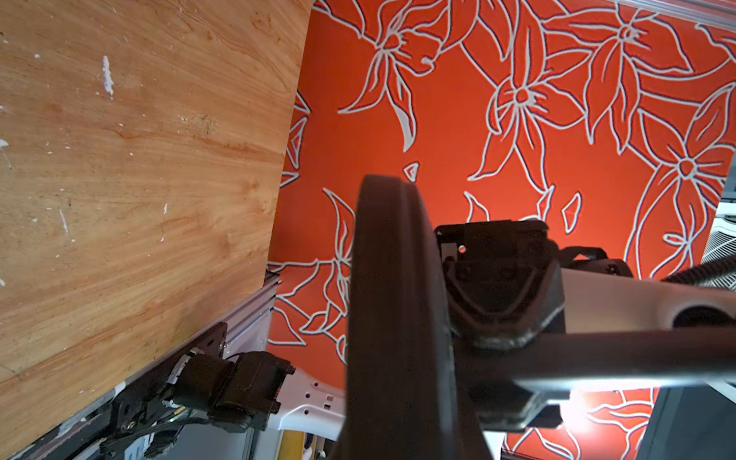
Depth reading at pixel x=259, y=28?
0.480 meters
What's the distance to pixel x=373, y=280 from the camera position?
0.068 meters
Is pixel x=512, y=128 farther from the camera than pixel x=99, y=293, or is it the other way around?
pixel x=512, y=128
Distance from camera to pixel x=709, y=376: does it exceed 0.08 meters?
yes
